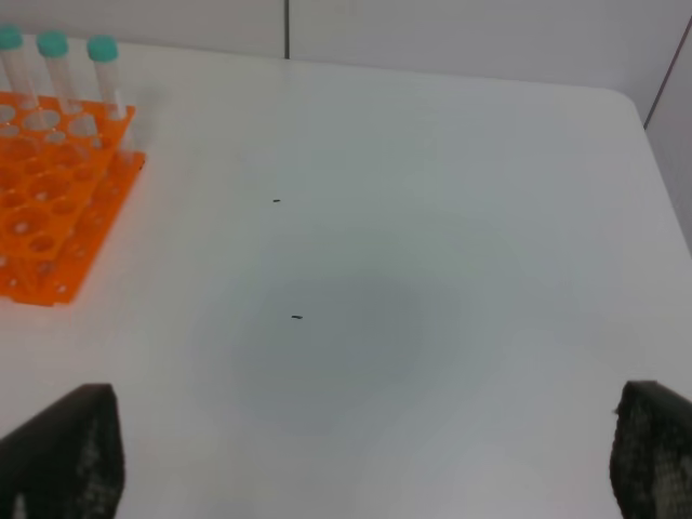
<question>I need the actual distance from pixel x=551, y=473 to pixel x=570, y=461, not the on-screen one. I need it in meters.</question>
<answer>0.016</answer>
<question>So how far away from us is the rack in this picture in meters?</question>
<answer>0.494</answer>
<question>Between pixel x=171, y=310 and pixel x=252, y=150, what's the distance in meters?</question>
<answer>0.192</answer>
